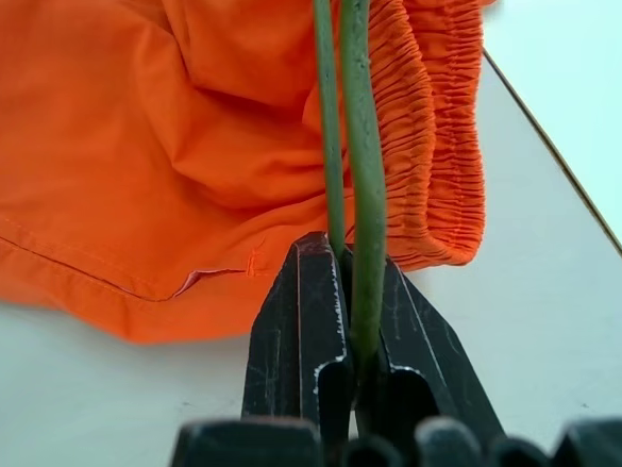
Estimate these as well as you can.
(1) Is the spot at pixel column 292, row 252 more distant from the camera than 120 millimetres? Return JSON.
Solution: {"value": false}
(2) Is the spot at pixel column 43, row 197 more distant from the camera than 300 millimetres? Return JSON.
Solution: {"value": false}
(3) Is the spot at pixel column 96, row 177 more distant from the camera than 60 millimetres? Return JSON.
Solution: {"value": true}
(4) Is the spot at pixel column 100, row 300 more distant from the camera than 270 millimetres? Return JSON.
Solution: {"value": false}
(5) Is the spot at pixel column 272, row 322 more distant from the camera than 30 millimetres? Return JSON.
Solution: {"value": true}
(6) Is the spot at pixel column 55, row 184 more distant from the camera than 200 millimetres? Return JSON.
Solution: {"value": false}
